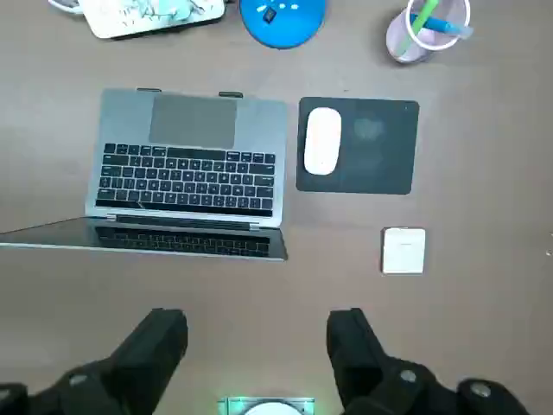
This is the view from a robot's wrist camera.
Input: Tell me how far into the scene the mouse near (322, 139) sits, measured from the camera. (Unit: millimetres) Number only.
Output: 561
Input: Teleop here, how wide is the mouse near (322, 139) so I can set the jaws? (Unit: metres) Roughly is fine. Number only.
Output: 0.06
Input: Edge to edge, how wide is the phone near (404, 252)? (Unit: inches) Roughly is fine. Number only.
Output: 3
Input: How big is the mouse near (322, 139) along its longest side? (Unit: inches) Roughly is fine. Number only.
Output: 4
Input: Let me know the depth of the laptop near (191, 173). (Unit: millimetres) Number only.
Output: 529
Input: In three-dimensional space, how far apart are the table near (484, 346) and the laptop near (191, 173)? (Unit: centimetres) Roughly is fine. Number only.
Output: 65
